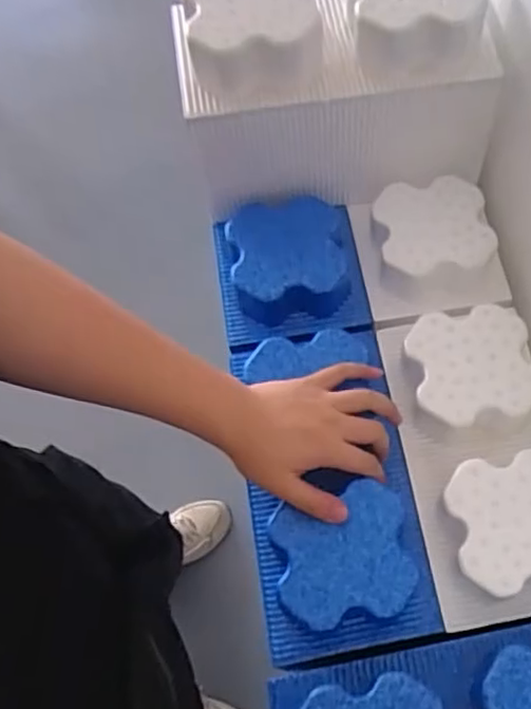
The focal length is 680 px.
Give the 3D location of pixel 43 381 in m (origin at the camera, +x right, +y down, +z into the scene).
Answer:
(-0.155, 0.021, 0.505)

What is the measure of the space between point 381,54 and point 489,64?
0.104m

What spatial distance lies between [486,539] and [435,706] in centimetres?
13.7

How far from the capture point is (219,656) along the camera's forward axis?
1389 millimetres

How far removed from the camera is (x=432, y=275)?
0.687m

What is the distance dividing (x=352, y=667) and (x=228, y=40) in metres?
0.547

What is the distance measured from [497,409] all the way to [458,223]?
209 mm

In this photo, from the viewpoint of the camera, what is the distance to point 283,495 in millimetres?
557

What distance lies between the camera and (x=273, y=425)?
0.557 m

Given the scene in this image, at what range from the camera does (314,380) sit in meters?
0.599

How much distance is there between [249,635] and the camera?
1.398 metres

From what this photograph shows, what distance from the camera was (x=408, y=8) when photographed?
615 millimetres

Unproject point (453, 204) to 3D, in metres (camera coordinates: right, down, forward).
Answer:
(0.194, -0.153, 0.689)

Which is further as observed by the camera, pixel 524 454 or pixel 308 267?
pixel 308 267

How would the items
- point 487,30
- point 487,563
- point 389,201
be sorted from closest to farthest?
point 487,563
point 487,30
point 389,201

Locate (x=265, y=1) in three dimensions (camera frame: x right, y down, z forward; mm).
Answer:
(3, -310, 628)

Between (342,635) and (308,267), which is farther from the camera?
(308,267)

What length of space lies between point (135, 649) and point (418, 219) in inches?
18.88

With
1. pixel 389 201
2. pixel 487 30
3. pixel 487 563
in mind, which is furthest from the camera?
pixel 389 201

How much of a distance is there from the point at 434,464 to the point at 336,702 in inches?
9.17

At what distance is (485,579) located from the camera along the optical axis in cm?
52.7

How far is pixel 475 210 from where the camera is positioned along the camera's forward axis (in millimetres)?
686

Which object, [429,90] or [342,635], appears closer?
[342,635]
